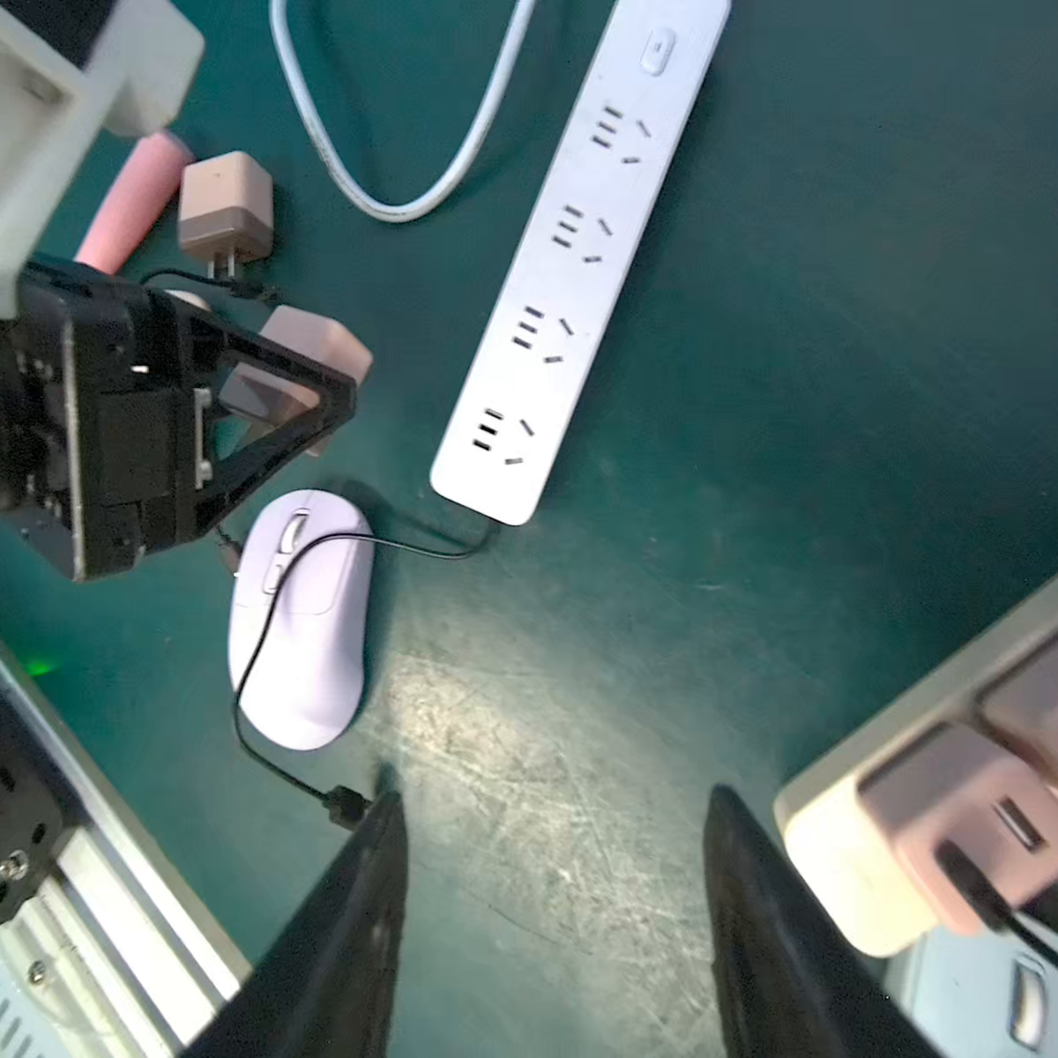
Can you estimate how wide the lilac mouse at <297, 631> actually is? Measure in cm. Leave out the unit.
6.1

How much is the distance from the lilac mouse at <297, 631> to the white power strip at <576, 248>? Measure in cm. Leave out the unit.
19.3

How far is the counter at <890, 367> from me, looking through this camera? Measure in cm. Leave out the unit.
23.7

